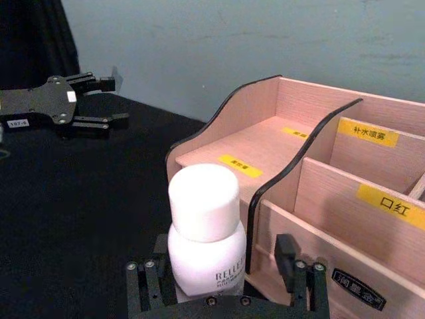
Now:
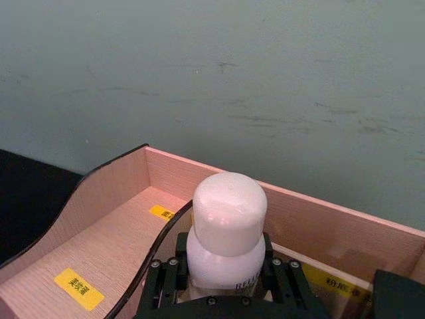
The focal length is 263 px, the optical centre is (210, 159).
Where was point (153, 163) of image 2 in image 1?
[285, 92]
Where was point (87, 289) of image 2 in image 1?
[247, 167]
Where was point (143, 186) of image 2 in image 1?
[270, 114]
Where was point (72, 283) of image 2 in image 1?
[233, 162]
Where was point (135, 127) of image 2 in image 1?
[256, 71]
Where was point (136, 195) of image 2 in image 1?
[265, 120]
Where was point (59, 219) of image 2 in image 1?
[217, 119]
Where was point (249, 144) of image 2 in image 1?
[377, 84]
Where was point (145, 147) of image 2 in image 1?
[279, 77]
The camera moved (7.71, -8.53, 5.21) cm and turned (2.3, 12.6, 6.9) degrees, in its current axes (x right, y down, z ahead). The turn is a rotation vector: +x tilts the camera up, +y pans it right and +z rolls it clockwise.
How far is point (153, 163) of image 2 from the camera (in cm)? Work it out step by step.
Match in image 1: (285, 92)
Lens distortion: small
Without the rotation = (285, 92) rotated by (-2.3, -12.6, -6.9) degrees = (217, 100)
Shift in x = 217 - 153 = 64 px
Pixels from centre = 217 - 210 = 7 px
Depth = (focal length * move right - pixels from centre * move ahead) / shift = (263 * 7.71 - 7 * 5.21) / 64 = (2027.73 - 36.47) / 64 = 1991.26 / 64 = 31.1 cm
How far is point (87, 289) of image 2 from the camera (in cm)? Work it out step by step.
Match in image 1: (247, 167)
Lens distortion: small
Without the rotation = (247, 167) rotated by (-2.3, -12.6, -6.9) degrees = (190, 177)
Shift in y = 177 - 289 = -112 px
Pixels from centre = 177 - 159 = 18 px
Depth = (focal length * move down - pixels from centre * move ahead) / shift = (263 * (-8.53) - 18 * 5.21) / (-112) = (-2243.39 - 93.78) / (-112) = -2337.17 / (-112) = 20.9 cm
